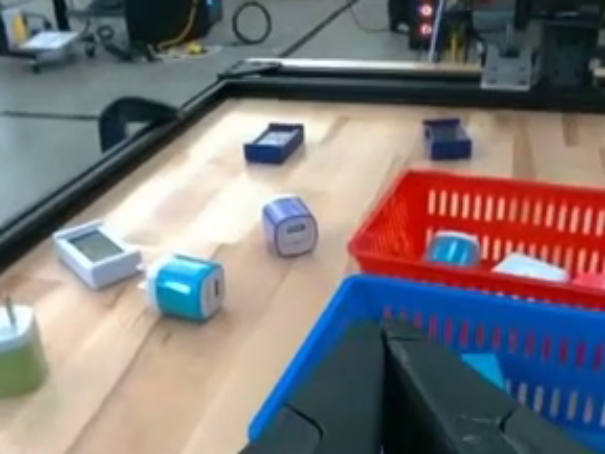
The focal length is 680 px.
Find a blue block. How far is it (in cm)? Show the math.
Position in the image: (277, 143)
Opposite edges: (245, 144), (300, 144)
Apparent size = 300 - 245 = 55 px
Real size: about 4.8 cm
Depth = focal length * real size / apparent size = 680 * 4.8 / 55 = 59.3 cm
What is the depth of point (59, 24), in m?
4.46
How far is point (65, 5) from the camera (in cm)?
444.8
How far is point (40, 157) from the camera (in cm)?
287.4
